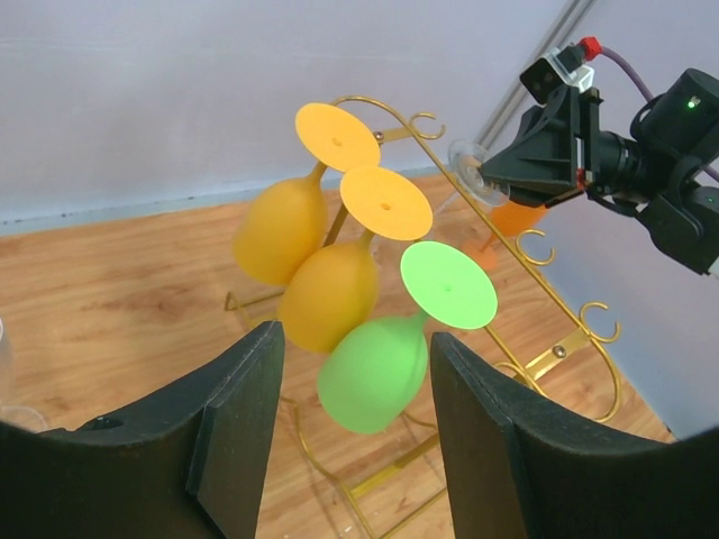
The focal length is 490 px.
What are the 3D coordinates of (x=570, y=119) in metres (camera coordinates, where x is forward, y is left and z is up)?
(0.433, -0.188, 0.134)

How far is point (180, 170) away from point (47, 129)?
7.12 inches

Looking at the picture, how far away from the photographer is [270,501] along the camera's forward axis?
523 millimetres

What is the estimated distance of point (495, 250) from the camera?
0.93m

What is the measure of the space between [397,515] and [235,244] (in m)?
0.37

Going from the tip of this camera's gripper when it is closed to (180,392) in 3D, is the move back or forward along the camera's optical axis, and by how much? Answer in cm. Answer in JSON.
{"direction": "back", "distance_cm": 5.9}

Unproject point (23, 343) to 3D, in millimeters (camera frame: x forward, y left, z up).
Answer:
(529, 373, -82)

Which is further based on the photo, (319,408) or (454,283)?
(319,408)

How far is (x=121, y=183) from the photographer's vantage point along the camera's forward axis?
2.193ft

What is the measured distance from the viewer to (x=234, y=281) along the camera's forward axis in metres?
0.68

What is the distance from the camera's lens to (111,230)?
65.6 cm

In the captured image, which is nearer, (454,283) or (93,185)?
(454,283)

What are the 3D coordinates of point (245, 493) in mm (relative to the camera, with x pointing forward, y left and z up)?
(102, 24, -48)

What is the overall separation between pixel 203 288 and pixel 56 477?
2.091 ft

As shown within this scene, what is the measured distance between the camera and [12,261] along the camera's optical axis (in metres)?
0.58

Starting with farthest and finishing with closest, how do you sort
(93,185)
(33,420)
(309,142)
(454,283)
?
1. (93,185)
2. (33,420)
3. (309,142)
4. (454,283)

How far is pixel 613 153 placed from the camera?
1.461ft

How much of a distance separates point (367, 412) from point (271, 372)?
27.7cm

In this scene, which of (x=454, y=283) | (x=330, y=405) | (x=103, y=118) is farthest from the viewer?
(x=103, y=118)

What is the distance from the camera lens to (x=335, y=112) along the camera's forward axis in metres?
0.41

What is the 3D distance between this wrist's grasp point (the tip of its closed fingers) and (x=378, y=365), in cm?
22.9

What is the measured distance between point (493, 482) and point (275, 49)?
2.120 feet

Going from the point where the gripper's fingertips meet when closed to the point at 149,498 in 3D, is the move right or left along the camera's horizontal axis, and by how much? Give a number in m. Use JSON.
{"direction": "left", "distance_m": 0.023}

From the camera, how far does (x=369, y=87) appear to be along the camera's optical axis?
2.509 feet

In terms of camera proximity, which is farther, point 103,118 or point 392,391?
point 103,118

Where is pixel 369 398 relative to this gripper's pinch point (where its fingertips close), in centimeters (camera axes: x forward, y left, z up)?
(23.5, -0.9, -8.2)

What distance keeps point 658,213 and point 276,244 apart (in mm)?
351
